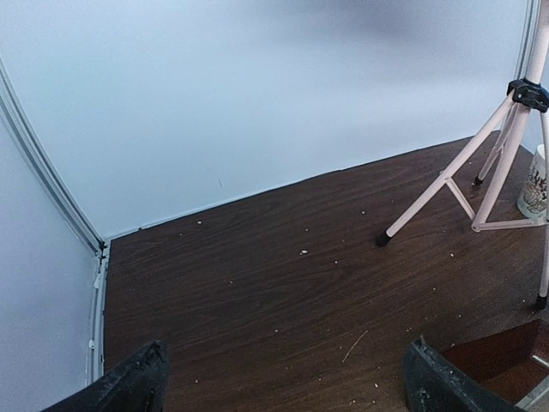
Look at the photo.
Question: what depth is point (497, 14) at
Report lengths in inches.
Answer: The depth is 17.9 inches.

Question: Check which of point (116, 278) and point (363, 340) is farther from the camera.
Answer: It's point (116, 278).

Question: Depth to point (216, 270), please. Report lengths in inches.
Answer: I'd estimate 17.9 inches.

